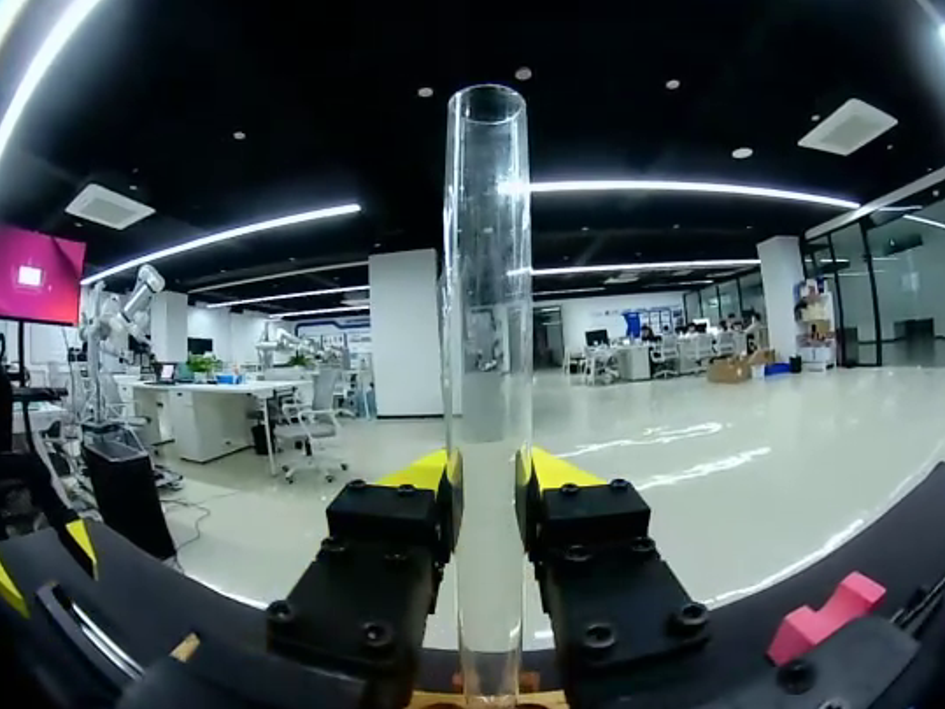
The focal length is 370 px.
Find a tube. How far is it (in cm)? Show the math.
Position in the image: (484, 286)
Edges: (446, 399), (530, 399)
Apparent span = 530 - 446 = 84 px
Real span ≈ 2.3 cm
Distance = focal length * real span / apparent span = 370 * 2.3 / 84 = 10.1 cm
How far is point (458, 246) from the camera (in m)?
0.10
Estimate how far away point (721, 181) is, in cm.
359.3
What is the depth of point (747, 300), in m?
5.59
